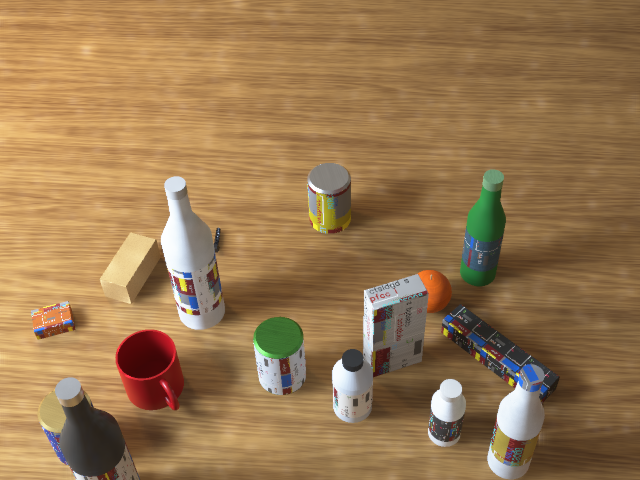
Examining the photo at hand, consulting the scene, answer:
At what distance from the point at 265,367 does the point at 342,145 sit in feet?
1.85

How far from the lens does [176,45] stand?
1967mm

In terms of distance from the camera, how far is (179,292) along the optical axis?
4.644 feet

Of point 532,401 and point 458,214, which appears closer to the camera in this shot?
point 532,401

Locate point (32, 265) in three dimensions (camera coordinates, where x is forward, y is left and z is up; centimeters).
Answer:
(157.9, 49.7, -4.4)

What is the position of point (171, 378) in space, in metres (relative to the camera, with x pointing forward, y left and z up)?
(1.355, 0.220, -0.206)

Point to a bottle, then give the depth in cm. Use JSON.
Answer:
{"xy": [484, 233], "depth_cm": 142.1}

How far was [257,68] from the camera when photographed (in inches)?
75.14

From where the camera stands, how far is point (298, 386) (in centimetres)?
139.4

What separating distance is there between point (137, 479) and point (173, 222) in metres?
0.36

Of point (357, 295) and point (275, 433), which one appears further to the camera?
point (357, 295)

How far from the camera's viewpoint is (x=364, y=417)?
1.36 metres

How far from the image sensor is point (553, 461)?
1.31m

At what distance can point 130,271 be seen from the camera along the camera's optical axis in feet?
4.93

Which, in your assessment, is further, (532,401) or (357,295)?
(357,295)

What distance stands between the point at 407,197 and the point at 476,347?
0.36 meters

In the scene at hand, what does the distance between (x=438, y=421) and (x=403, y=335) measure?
0.456ft

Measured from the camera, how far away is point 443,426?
4.236 ft
